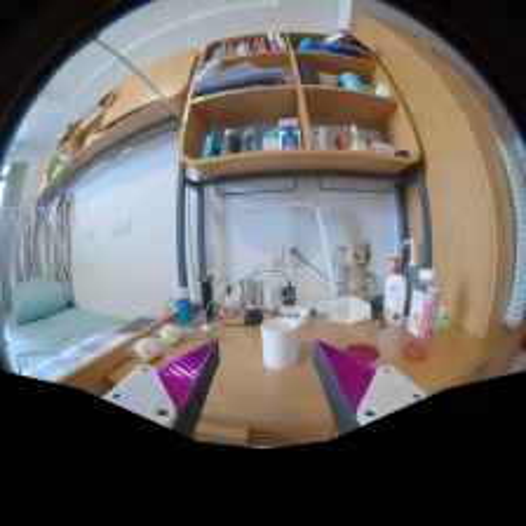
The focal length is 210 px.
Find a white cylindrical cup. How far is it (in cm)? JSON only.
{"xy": [280, 344], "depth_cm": 35.5}
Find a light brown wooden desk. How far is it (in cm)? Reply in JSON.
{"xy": [247, 395], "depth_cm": 28.7}
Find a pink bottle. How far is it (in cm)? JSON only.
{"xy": [423, 304], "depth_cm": 28.3}
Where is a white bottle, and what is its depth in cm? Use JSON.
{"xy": [395, 299], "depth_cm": 53.0}
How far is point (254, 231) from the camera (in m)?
0.80
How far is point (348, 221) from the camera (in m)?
0.75
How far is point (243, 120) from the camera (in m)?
0.72
